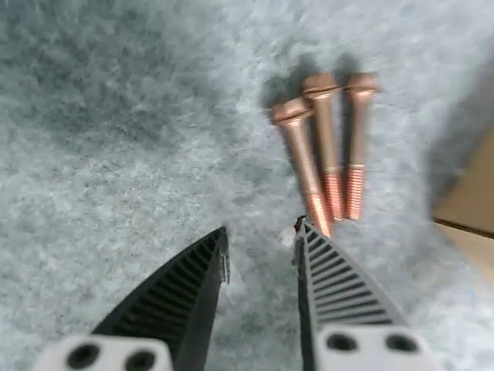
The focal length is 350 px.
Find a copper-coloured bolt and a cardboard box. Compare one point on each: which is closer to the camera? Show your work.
Copper-coloured bolt: at (319, 86), depth: about 16.3 cm
Cardboard box: at (464, 216), depth: about 19.5 cm
Depths: 16.3 < 19.5
Closer to the camera: copper-coloured bolt
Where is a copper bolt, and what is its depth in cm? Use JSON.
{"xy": [290, 115], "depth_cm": 15.9}
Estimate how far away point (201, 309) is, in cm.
9.9
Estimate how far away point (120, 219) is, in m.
0.151
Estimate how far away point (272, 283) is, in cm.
17.8
